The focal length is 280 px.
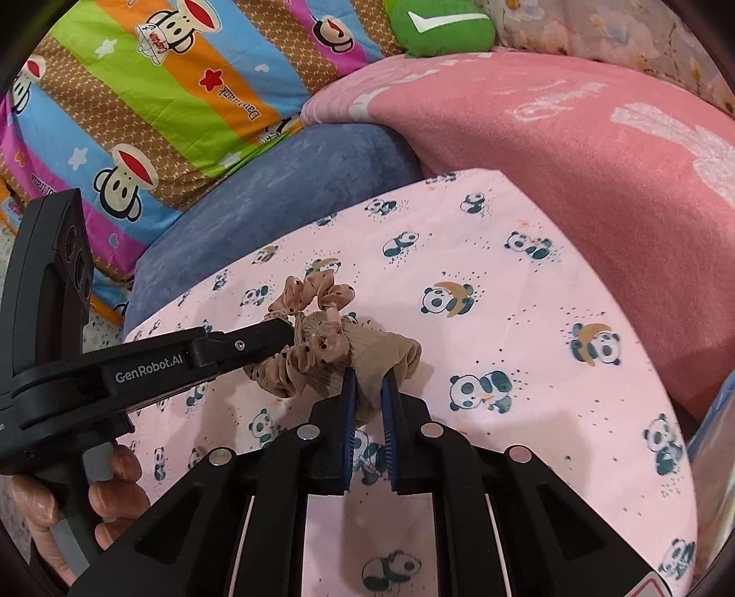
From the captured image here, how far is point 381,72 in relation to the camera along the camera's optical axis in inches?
23.27

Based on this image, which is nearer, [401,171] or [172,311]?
[172,311]

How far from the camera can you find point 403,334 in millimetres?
178

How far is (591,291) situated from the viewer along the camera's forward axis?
141 millimetres

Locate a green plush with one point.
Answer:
(440, 27)

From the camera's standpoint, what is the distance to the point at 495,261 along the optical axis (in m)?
0.184

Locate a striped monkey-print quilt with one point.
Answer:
(183, 92)

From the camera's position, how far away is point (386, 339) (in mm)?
127

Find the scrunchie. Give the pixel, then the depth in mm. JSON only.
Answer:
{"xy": [322, 289], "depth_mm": 153}

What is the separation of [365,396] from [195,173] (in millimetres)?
801

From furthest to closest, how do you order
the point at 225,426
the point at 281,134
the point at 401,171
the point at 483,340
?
the point at 281,134
the point at 401,171
the point at 225,426
the point at 483,340

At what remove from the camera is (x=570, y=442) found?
10.3cm

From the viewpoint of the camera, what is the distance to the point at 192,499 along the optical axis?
0.159 feet

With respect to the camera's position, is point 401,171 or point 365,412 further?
point 401,171

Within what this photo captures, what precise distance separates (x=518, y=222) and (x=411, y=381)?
149mm

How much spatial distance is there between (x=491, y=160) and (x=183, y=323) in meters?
0.434

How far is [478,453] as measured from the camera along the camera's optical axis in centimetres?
7.0

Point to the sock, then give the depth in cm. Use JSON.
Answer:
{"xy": [386, 351], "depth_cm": 12.4}

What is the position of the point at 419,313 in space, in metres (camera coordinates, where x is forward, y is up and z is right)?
(0.183, -0.003, 0.032)

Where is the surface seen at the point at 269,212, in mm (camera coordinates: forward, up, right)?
(454, 168, -173)

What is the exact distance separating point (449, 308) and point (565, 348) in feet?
0.255
